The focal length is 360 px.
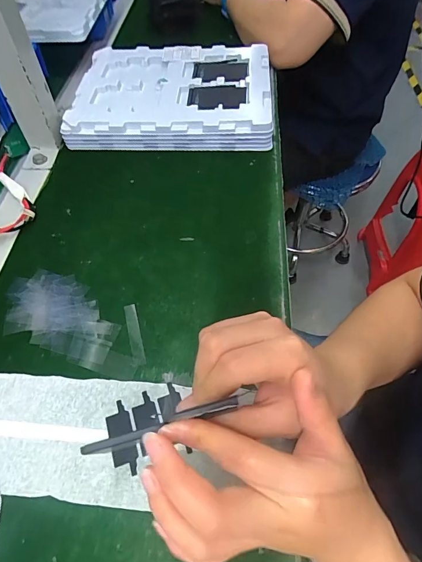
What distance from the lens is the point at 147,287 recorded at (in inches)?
14.24

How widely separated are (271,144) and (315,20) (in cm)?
25.6

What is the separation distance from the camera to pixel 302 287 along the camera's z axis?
1216 mm

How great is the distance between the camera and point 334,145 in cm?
82.5

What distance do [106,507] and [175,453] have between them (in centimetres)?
13.3

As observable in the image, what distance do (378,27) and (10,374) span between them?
76.9cm

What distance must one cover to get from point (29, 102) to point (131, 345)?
32.6 cm

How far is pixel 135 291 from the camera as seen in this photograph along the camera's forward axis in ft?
1.18

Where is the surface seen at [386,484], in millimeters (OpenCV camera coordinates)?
(146, 168, 302)

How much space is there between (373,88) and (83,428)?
2.650 ft

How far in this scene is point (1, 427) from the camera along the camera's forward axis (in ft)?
0.95

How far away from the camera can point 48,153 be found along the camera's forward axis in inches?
18.83

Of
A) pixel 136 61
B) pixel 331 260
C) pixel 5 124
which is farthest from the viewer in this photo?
pixel 331 260

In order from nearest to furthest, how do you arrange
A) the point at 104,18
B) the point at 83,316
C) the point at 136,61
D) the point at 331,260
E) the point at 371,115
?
the point at 83,316
the point at 136,61
the point at 104,18
the point at 371,115
the point at 331,260

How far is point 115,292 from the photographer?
0.36 meters

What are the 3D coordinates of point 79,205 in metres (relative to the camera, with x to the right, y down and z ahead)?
(-0.158, -0.090, 0.430)

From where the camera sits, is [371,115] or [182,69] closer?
[182,69]

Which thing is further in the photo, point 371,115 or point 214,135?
point 371,115

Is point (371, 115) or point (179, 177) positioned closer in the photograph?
point (179, 177)

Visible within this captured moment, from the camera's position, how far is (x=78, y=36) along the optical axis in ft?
1.72

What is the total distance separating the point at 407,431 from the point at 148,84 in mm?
525

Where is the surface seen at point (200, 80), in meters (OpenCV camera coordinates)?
(-0.014, -0.286, 0.511)

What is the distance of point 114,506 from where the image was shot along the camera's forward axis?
0.26 meters
